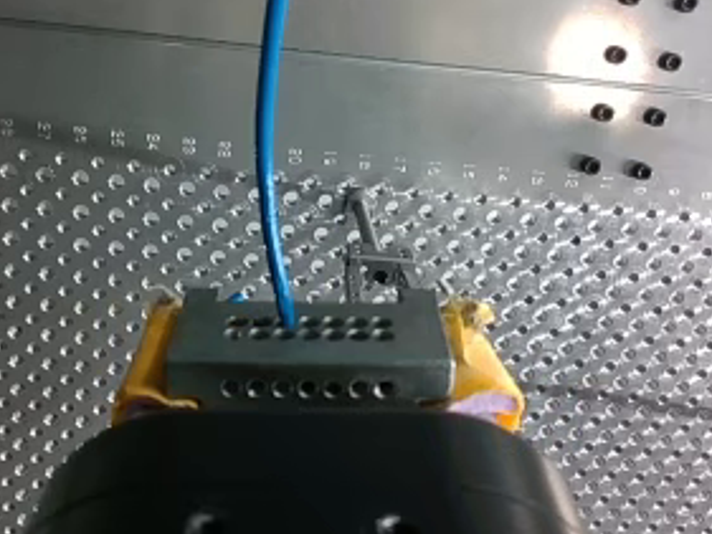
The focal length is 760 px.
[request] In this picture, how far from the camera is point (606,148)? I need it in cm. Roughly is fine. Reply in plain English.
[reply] The camera is separated from point (606,148) by 47cm.
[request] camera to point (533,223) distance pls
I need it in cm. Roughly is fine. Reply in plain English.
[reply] From the lens, point (533,223) is about 48cm away.
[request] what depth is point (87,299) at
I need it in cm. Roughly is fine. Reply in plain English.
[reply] Measured from the camera, point (87,299) is 48cm away.
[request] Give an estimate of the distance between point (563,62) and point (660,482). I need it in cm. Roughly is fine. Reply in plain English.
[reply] As the crow flies, point (563,62) to point (660,482) is 32cm.
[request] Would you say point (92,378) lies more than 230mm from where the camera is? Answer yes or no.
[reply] Yes
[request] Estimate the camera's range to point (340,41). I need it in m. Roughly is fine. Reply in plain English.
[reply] Along the camera's viewing axis, point (340,41) is 0.43m out.
